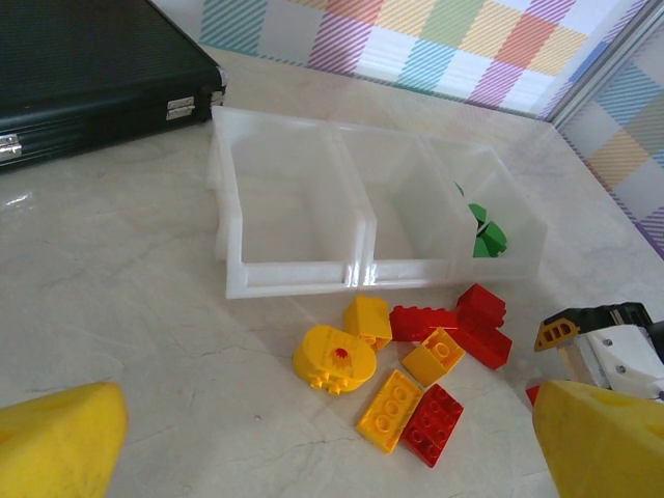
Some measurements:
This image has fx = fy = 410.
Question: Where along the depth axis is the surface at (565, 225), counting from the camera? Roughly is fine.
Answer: The surface at (565, 225) sits about 64 centimeters away.

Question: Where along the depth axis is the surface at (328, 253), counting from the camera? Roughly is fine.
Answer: The surface at (328, 253) sits about 41 centimeters away.

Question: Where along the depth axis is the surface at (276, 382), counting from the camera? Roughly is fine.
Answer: The surface at (276, 382) sits about 33 centimeters away.

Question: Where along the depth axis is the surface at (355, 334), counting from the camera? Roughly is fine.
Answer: The surface at (355, 334) sits about 35 centimeters away.

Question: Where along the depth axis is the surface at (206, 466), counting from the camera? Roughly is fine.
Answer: The surface at (206, 466) sits about 27 centimeters away.

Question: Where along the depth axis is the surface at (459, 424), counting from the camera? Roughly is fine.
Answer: The surface at (459, 424) sits about 36 centimeters away.

